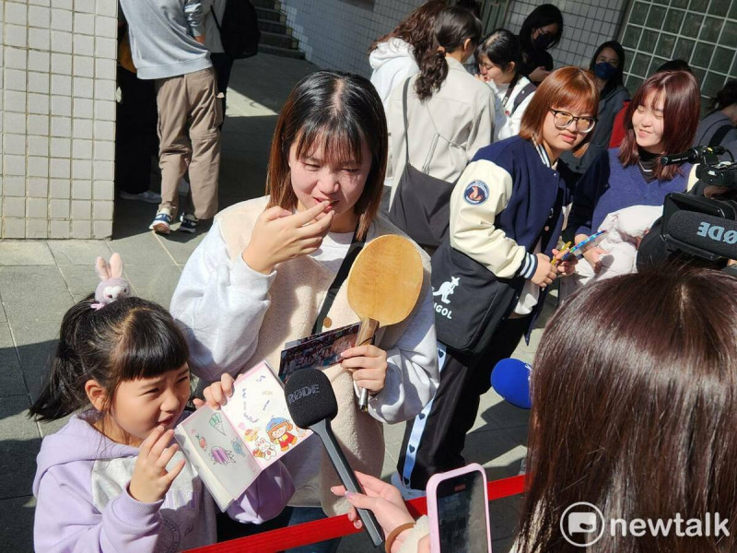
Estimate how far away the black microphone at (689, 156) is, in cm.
249.8
